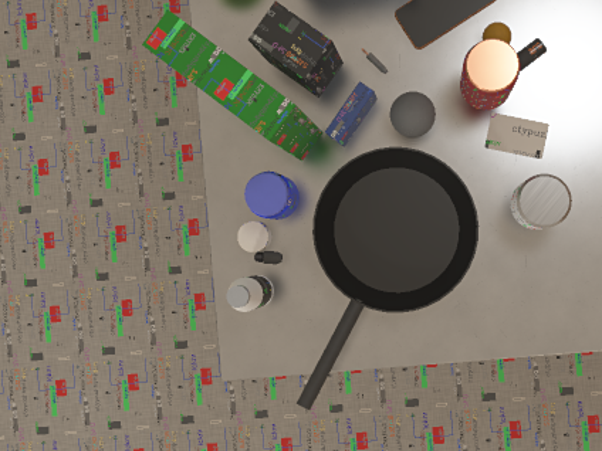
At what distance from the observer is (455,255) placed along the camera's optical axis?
1.328 m

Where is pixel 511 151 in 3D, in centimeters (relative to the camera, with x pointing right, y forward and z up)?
(31.1, 132.5, 11.0)

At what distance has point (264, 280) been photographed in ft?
4.406

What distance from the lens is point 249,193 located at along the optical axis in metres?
1.284

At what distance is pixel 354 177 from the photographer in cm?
134.5

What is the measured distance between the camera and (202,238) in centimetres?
229.1

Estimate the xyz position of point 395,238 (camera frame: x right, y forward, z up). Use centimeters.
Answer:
(14.0, 134.5, -2.0)

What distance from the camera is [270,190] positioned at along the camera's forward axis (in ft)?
4.198

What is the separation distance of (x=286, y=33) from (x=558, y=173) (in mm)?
447

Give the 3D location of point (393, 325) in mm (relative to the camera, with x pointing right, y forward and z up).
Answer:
(138, 1347, -149)

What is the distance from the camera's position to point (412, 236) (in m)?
1.341

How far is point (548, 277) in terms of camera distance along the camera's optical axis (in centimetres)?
131.5

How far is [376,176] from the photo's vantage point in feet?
4.431

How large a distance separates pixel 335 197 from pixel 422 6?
0.312 m

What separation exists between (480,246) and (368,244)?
166mm

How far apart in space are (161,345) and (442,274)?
1.141m
